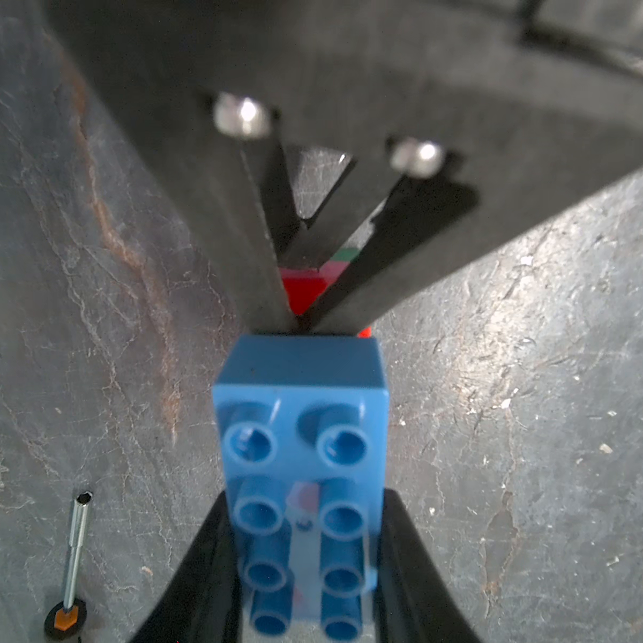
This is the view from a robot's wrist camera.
[request] Passing an item from the spot of the long blue brick at (302, 379) to the spot of the orange-and-black nut driver at (71, 567), which image direction does it move: left or right?
[reply] Left.
[request] If the long blue brick at (302, 379) were knocked directly away from the orange-and-black nut driver at (71, 567), would it slide toward the right or left edge of the picture?
[reply] Right.
[request] After exchanging the positions of the long blue brick at (302, 379) and the orange-and-black nut driver at (71, 567), would the camera see the orange-and-black nut driver at (71, 567) as the more distant of the two?
[reply] No.
